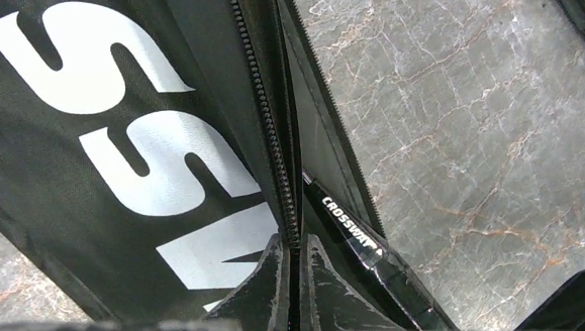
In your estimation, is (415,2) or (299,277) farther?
(415,2)

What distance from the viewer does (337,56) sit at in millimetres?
237

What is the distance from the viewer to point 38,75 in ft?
0.614

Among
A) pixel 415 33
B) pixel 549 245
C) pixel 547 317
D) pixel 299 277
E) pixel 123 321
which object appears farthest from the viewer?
pixel 549 245

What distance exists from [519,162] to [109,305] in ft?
0.814

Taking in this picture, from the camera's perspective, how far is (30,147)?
7.30 inches

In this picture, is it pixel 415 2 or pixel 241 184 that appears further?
pixel 415 2

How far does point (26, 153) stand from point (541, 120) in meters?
0.290

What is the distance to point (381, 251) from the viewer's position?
215 millimetres

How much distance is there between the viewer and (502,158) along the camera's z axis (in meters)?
0.269

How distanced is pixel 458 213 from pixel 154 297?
175mm

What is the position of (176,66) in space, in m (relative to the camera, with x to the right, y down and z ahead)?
(-0.052, -0.045, 0.201)

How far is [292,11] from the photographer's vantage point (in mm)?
204

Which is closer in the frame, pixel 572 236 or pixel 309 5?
pixel 309 5

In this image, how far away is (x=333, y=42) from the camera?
0.776 ft

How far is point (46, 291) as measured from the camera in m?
0.186

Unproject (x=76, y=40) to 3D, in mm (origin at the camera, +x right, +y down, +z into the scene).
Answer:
(-92, -53, 191)

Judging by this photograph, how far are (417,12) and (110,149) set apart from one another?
0.183 m

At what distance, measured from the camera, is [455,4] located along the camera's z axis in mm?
264

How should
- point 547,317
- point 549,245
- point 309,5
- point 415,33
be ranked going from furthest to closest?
point 549,245
point 415,33
point 309,5
point 547,317

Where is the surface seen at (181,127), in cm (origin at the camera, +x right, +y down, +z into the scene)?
(-5.1, -1.7, 20.2)

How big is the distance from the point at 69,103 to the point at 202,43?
6.2 cm

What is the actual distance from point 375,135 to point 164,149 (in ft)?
0.368
